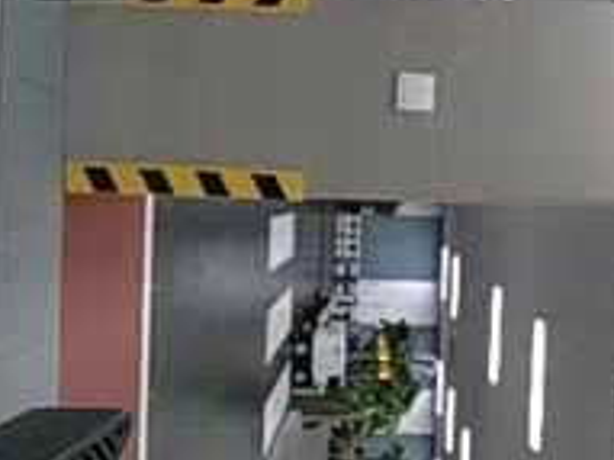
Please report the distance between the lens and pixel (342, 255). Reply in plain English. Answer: Estimated at 700 cm.
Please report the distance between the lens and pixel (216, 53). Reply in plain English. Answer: Estimated at 229 cm.
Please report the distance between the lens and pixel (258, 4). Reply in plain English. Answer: Estimated at 227 cm.
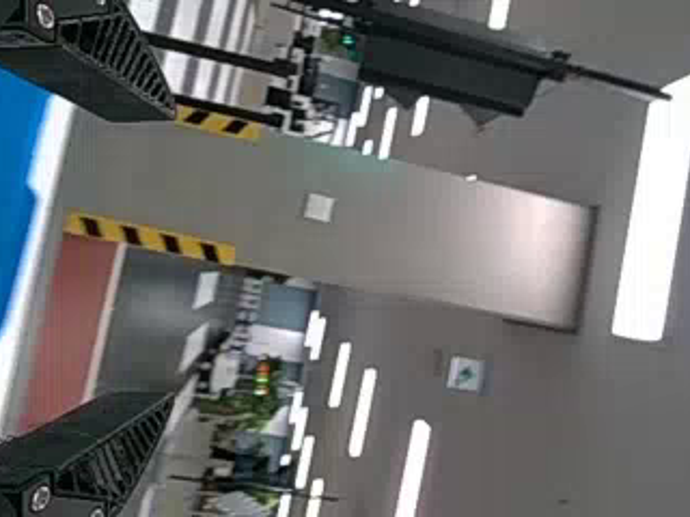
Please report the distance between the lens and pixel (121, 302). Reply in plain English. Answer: Estimated at 308 cm.
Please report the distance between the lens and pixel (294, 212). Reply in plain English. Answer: Estimated at 230 cm.
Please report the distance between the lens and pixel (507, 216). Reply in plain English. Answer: Estimated at 247 cm.
